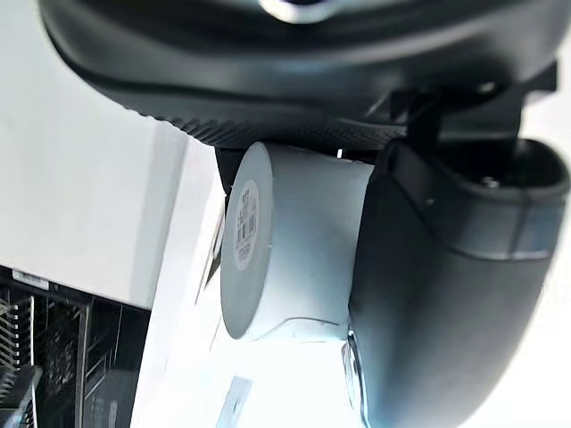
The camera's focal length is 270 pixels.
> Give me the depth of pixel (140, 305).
The depth is 41.4 centimetres.
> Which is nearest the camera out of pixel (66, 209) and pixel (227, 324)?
It looks like pixel (227, 324) is nearer.
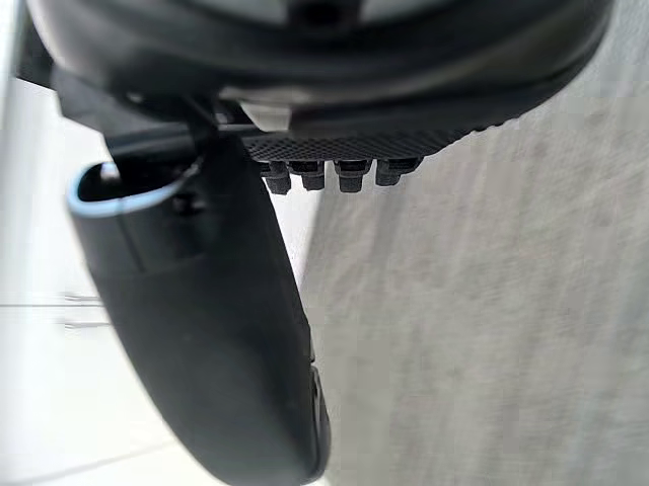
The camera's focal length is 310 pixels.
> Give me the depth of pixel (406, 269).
The depth is 79.5 centimetres.
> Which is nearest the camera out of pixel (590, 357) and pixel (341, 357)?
It looks like pixel (590, 357) is nearer.
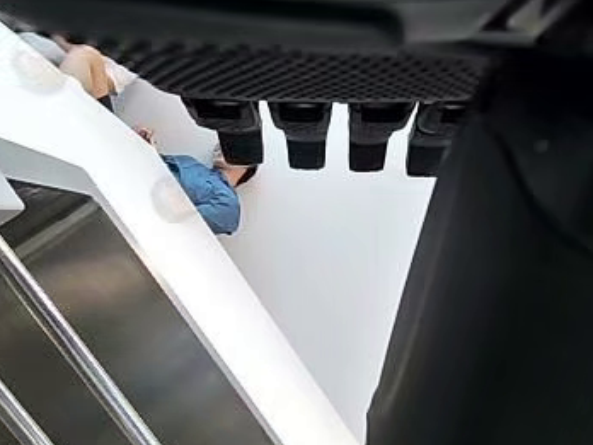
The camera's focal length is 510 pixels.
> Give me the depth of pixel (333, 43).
The depth is 5.3 centimetres.
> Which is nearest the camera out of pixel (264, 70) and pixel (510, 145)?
It looks like pixel (510, 145) is nearer.
